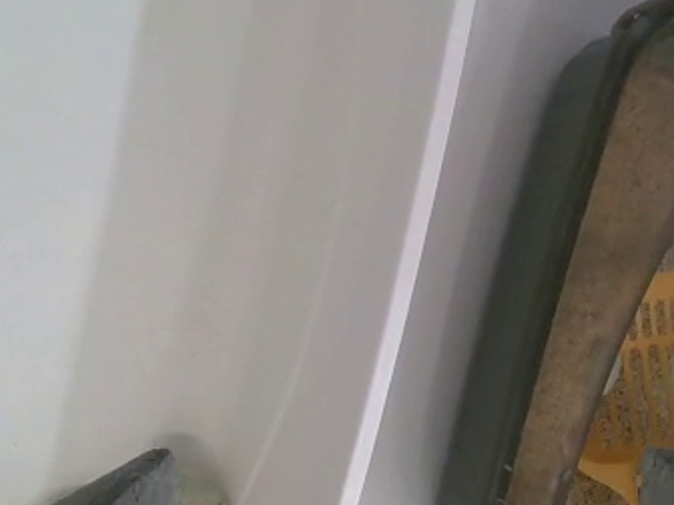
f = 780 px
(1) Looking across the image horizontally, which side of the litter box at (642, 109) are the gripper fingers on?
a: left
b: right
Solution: a
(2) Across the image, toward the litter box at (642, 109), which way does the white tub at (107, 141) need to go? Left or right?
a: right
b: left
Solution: a
